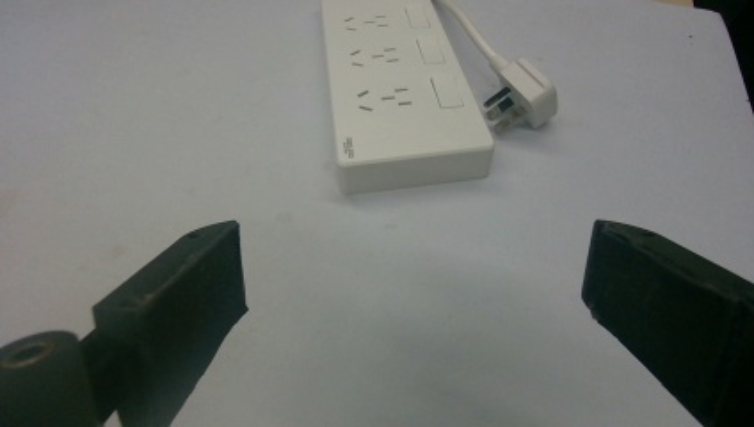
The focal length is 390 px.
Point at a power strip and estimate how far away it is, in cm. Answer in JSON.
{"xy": [411, 134], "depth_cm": 21.4}
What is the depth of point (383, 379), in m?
0.16
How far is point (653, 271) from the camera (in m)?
0.07
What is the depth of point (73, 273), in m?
0.20
